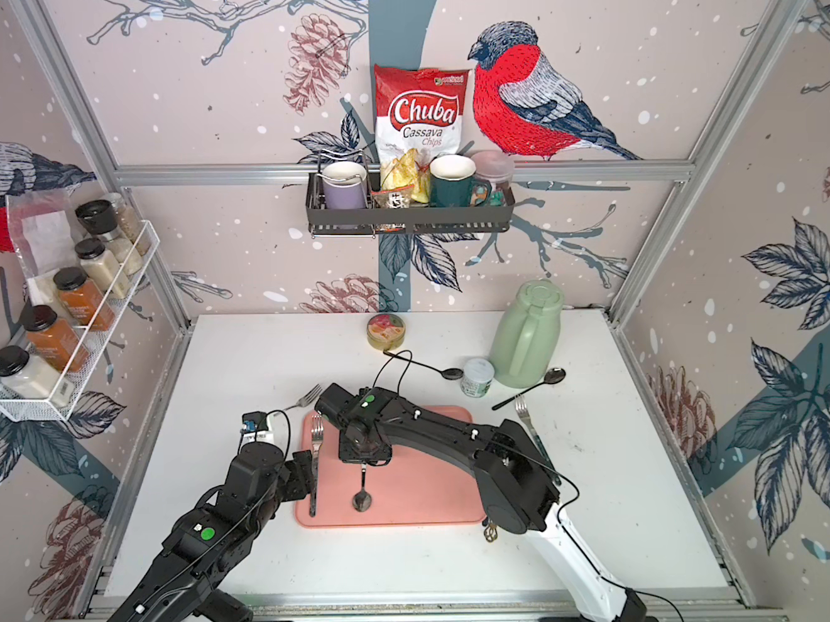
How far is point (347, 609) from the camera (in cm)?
80.7
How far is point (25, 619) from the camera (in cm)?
72.6
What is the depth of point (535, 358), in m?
0.965
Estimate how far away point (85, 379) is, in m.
0.709
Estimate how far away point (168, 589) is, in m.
0.487
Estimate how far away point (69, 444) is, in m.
0.836
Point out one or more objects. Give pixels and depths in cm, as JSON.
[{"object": "round gold tin", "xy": [385, 332], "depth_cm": 115.8}, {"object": "beige spice jar", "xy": [101, 268], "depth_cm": 77.4}, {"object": "white powder spice jar", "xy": [24, 376], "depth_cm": 61.2}, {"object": "clear plastic bag", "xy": [46, 249], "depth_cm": 72.0}, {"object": "white wire spice rack", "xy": [43, 389], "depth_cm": 63.4}]
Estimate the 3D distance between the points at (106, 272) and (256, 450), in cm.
44.2
